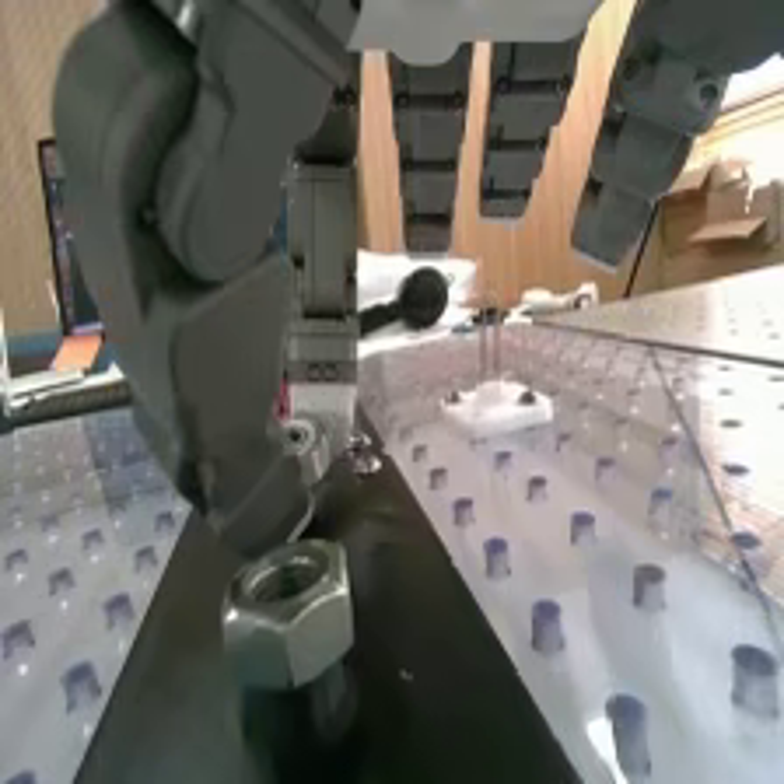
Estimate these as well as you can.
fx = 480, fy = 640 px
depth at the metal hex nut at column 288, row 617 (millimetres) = 66
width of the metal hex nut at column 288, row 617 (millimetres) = 18
